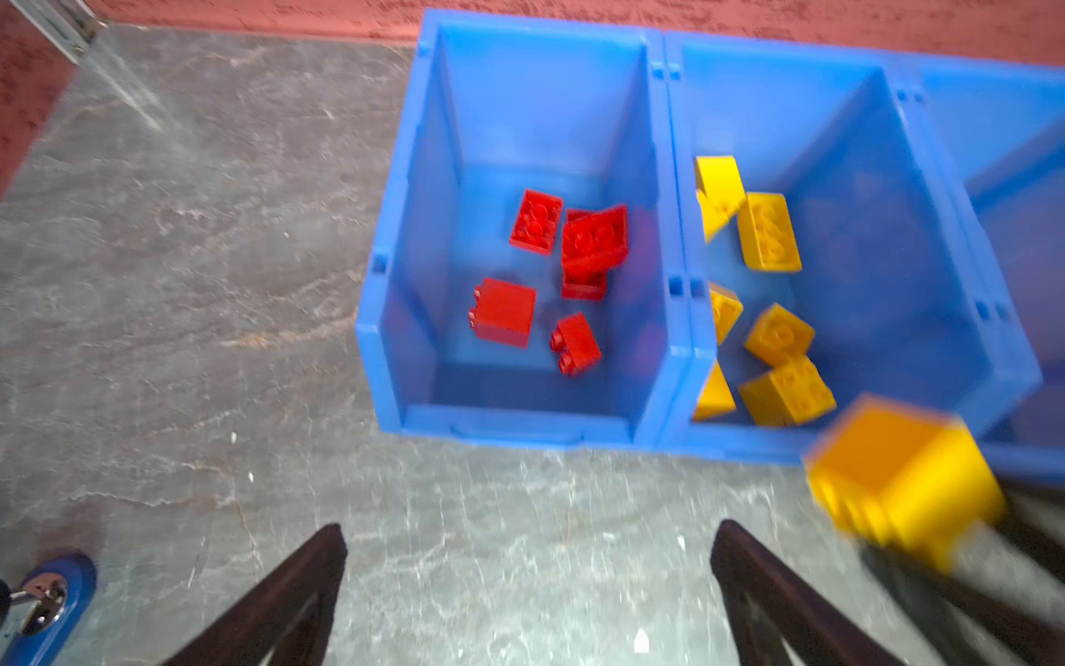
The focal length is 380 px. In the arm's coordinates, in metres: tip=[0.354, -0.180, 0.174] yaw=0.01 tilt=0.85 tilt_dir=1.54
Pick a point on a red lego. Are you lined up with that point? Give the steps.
Red lego: pixel (501, 315)
Where the gripper would land, going straight down: (513, 513)
Offset right in the picture ≈ -0.010 m
Offset up in the picture ≈ 0.115 m
Picture right, in the arm's axes = (cos(yaw), sin(yaw)) = (cos(0.01), sin(0.01)) = (1.000, 0.010)
Picture up, in the arm's axes = (-sin(yaw), cos(yaw)) = (-0.010, 1.000)
Move = offset right · picture right + offset up · picture up = -0.010 · (1.000, 0.010) + 0.115 · (-0.010, 1.000) = (-0.011, 0.115) m
Target = tip + move = (0.354, -0.180) + (-0.011, 0.115) = (0.343, -0.065) m
Length of the move = √((-0.011)² + 0.115²) = 0.116 m
Lined up (within 0.02 m)? 0.116 ≥ 0.02, so no
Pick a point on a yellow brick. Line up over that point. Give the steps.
Yellow brick: pixel (767, 234)
Where the gripper would land, going straight down: (513, 513)
Offset right in the picture ≈ 0.200 m
Offset up in the picture ≈ 0.187 m
Picture right, in the arm's axes = (cos(yaw), sin(yaw)) = (cos(0.01), sin(0.01)) = (1.000, 0.010)
Picture up, in the arm's axes = (-sin(yaw), cos(yaw)) = (-0.010, 1.000)
Move = offset right · picture right + offset up · picture up = 0.200 · (1.000, 0.010) + 0.187 · (-0.010, 1.000) = (0.198, 0.189) m
Target = tip + move = (0.354, -0.180) + (0.198, 0.189) = (0.552, 0.009) m
Length of the move = √(0.198² + 0.189²) = 0.274 m
Lined up before the move (within 0.02 m)? 0.274 ≥ 0.02, so no
